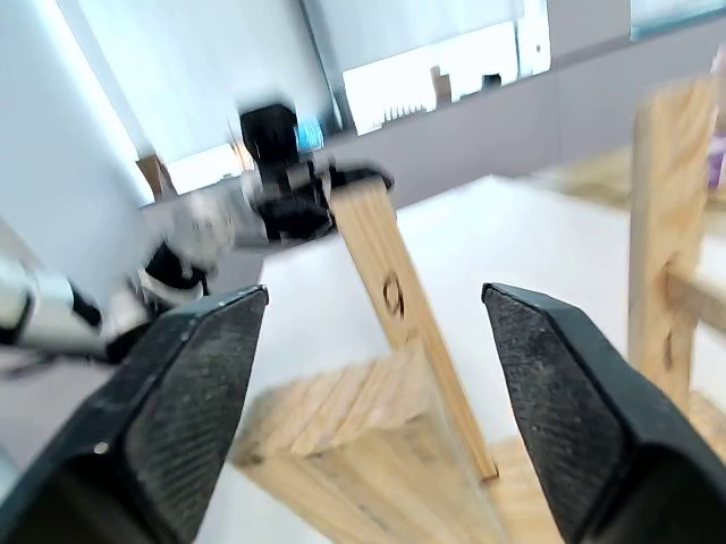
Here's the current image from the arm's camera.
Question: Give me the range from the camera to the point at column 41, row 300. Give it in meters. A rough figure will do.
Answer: About 0.34 m.

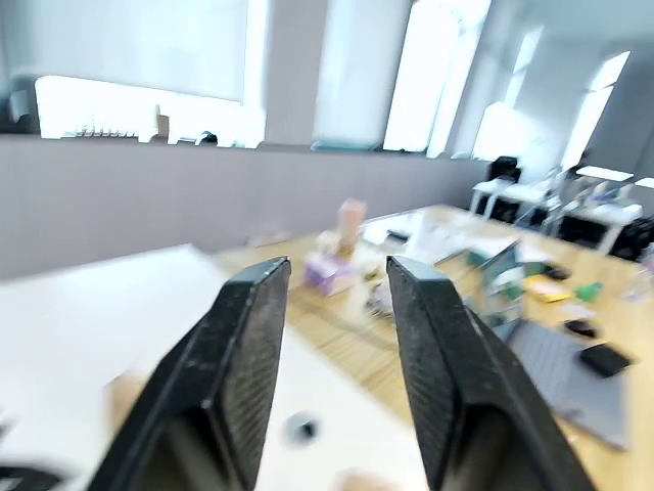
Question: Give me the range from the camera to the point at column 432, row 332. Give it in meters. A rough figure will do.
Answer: About 0.06 m.

